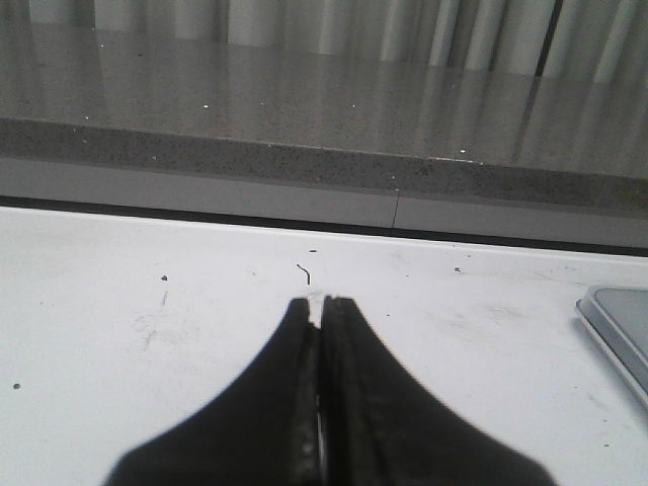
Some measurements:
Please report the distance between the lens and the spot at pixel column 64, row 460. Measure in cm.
27 cm.

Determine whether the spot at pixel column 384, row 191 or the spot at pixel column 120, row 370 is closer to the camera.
The spot at pixel column 120, row 370.

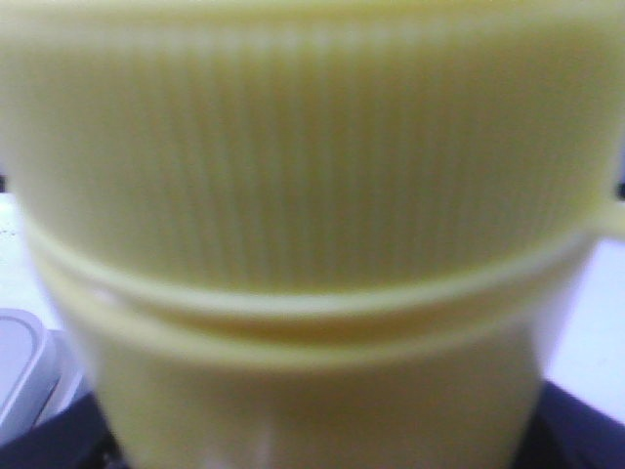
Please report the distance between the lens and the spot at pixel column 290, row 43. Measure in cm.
7 cm.

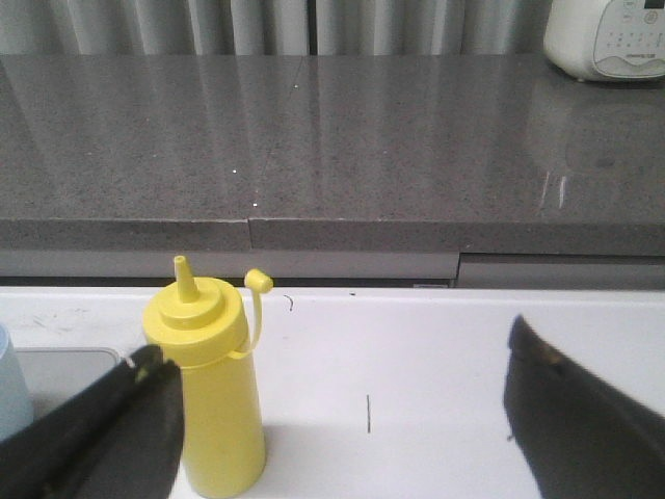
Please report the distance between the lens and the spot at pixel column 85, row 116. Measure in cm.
76 cm.

